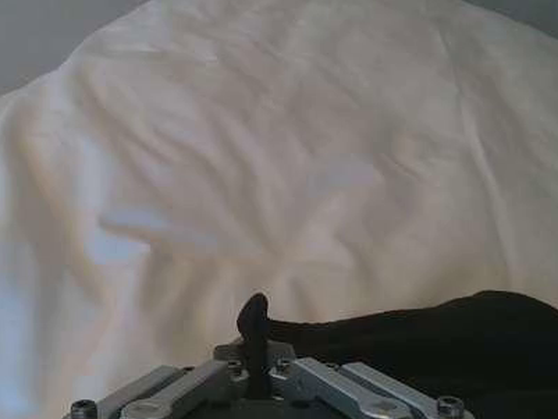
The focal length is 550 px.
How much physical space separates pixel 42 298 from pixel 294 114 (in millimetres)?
293

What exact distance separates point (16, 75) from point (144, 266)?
620mm

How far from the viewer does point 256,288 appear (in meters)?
0.313

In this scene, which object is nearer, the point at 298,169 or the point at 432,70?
the point at 298,169

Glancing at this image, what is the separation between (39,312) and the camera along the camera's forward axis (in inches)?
9.70

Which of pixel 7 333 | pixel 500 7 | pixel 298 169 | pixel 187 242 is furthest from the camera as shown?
pixel 500 7

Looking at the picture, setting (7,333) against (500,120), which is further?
(500,120)

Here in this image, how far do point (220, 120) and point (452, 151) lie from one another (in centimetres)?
22.7

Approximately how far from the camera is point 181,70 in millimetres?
494

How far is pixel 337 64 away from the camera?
64.8cm

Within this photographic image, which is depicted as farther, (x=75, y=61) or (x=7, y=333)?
(x=75, y=61)

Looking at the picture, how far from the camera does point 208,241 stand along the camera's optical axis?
33.0 centimetres

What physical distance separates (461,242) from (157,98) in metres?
0.253

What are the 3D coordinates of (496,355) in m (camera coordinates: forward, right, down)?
(0.262, 0.099, 0.067)

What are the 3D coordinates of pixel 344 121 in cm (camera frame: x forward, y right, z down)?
(51.0, 5.8, -7.9)

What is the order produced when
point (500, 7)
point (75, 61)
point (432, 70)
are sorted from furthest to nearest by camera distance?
point (500, 7)
point (432, 70)
point (75, 61)

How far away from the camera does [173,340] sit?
24.9cm

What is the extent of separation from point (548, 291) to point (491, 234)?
56 millimetres

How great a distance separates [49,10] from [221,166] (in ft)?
2.649

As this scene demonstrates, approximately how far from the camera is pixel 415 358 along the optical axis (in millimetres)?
251

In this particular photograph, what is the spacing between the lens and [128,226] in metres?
0.310

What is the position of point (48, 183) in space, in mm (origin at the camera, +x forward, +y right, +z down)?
(316, -138, -16)

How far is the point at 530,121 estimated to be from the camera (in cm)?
69.2
